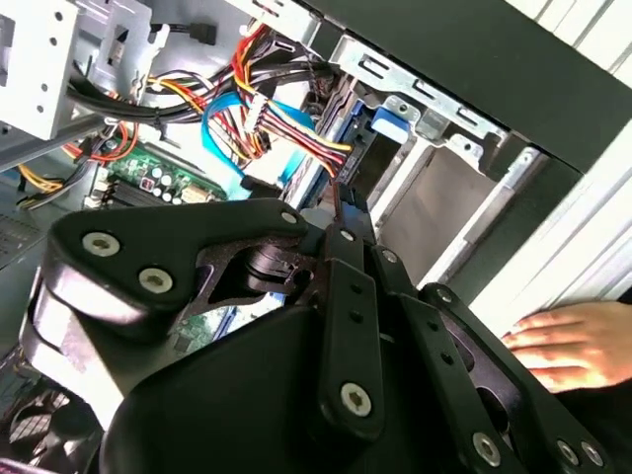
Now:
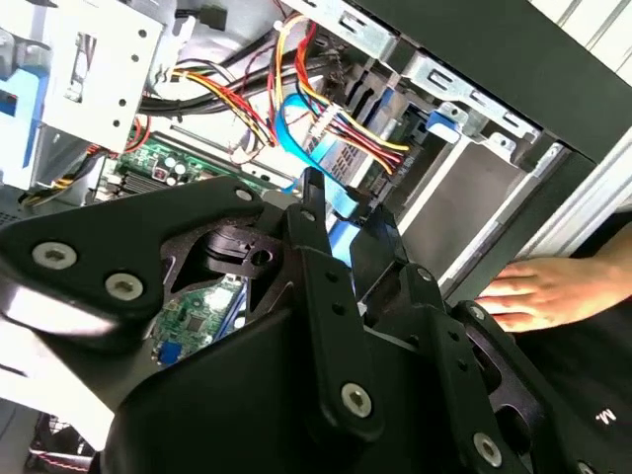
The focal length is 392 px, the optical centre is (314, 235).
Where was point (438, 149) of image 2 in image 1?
[392, 152]
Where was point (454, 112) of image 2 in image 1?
[402, 107]
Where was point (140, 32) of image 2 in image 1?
[56, 14]
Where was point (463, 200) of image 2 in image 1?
[447, 222]
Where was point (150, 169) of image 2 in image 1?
[139, 179]
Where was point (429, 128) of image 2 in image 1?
[374, 127]
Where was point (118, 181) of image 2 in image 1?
[105, 188]
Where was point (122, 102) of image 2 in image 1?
[44, 87]
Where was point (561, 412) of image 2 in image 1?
on the gripper
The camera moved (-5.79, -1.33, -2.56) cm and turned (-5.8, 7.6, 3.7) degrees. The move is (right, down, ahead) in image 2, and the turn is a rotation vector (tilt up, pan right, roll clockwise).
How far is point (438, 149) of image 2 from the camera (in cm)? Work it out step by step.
Same point in image 1: (392, 152)
Lens distortion: small
Corrected for the turn = (392, 152) rotated by (5.8, -7.6, -3.7) degrees = (334, 108)
Parallax in x = 334 − 438 = -104 px
Pixels from centre = 334 − 314 = 20 px
Depth = (focal length × move right − pixels from centre × move ahead) / parallax = (392 × (-5.79) − 20 × (-2.56)) / (-104) = (-2269.68 − (-51.2)) / (-104) = -2218.48 / (-104) = 21.3 cm
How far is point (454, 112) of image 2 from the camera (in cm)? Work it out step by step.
Same point in image 1: (402, 107)
Lens distortion: small
Corrected for the turn = (402, 107) rotated by (5.8, -7.6, -3.7) degrees = (341, 61)
Parallax in x = 341 − 454 = -113 px
Pixels from centre = 341 − 314 = 27 px
Depth = (focal length × move right − pixels from centre × move ahead) / parallax = (392 × (-5.79) − 27 × (-2.56)) / (-113) = (-2269.68 − (-69.12)) / (-113) = -2200.56 / (-113) = 19.5 cm
